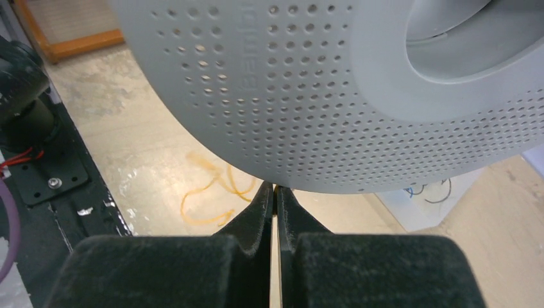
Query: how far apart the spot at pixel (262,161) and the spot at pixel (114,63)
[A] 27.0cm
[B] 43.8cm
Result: [B]
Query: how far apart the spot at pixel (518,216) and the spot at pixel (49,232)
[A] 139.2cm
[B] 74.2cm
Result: [B]
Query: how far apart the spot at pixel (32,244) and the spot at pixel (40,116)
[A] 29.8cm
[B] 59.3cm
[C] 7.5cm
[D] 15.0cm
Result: [D]
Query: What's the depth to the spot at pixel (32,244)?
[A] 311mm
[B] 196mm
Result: [A]
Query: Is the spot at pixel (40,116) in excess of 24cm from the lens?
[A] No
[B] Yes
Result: [B]
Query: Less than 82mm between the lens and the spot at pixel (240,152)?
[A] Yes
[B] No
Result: [B]
